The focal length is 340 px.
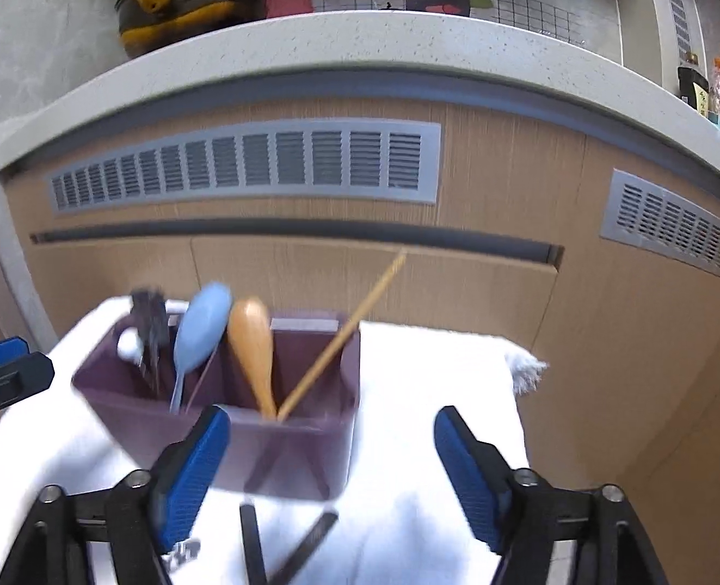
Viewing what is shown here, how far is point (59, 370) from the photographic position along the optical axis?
0.912 ft

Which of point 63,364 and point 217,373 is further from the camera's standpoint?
point 63,364

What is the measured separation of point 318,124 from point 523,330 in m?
0.33

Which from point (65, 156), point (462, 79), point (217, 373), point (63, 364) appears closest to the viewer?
point (217, 373)

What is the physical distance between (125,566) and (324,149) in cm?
33.4

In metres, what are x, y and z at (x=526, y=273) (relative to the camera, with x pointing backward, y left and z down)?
(-0.340, -0.185, -0.023)

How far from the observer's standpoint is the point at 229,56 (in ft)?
0.80

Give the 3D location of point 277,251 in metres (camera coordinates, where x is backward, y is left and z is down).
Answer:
(-0.375, 0.094, -0.048)

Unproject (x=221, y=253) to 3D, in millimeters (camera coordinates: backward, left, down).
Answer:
(-386, 169, -50)

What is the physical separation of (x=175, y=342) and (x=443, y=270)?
0.27 m

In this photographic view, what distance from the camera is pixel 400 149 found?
0.30 m

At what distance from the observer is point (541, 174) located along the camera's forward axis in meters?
0.28

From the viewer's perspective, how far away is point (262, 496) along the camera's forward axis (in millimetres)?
201

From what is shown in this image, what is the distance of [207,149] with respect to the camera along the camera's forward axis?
318mm

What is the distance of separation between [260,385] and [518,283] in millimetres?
290

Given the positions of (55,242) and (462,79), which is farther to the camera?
(55,242)

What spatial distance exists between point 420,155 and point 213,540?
0.36 m

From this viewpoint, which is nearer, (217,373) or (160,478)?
(160,478)

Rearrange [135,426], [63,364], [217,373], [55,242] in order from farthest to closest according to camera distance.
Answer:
[55,242] → [63,364] → [217,373] → [135,426]

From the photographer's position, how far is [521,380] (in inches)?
15.61

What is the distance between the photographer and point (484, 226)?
323 millimetres

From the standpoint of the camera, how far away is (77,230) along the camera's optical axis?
0.40 metres

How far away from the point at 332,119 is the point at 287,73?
6.5cm
